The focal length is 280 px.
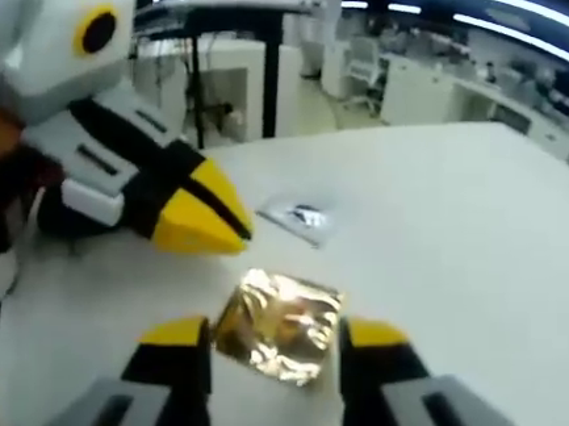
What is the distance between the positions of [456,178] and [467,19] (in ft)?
14.978

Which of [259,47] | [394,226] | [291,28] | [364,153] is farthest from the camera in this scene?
[291,28]

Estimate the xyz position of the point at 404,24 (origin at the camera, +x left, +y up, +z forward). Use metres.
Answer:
(-1.993, 3.047, 3.406)

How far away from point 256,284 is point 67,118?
0.144 m

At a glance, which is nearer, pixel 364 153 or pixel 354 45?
pixel 364 153

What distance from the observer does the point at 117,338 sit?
0.393 ft

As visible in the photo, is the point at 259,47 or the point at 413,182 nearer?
the point at 413,182

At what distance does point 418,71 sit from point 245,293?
2703 mm

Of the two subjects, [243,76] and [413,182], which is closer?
[413,182]

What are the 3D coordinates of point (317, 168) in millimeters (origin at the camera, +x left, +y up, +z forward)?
(-34, 46, 283)

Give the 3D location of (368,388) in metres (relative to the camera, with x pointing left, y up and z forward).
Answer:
(-0.025, -0.052, 0.066)

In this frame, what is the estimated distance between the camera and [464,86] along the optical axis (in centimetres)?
187.3

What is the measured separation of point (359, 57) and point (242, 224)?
336.4cm

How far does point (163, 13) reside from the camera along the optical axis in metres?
0.203

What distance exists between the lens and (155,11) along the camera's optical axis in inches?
7.82

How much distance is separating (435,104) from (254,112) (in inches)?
63.99

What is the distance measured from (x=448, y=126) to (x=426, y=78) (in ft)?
6.903

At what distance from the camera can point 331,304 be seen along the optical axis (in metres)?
0.153

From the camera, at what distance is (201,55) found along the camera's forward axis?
1359mm

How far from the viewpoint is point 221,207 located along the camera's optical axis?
14.5 cm

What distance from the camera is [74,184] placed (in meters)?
0.097

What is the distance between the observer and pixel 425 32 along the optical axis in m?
3.274

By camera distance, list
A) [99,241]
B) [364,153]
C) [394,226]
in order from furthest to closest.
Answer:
[364,153] → [394,226] → [99,241]
